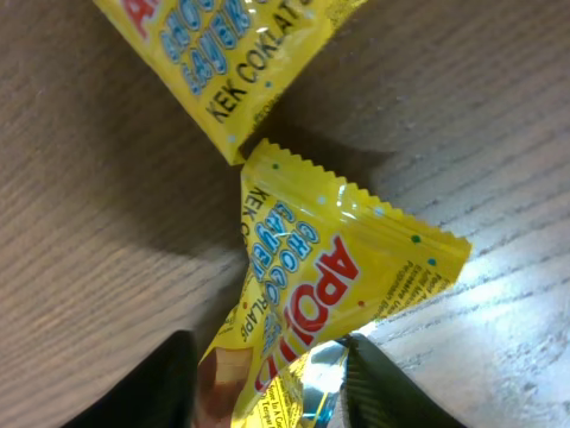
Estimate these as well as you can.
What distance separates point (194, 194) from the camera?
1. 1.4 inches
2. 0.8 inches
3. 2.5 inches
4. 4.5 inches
4
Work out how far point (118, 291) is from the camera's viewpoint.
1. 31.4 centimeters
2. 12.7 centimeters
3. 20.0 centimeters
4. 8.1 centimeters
2
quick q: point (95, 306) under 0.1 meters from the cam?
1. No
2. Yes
1
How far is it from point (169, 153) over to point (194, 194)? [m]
0.014 meters.
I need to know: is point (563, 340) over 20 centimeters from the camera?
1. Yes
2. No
2
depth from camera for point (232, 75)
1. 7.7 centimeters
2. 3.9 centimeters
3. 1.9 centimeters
1
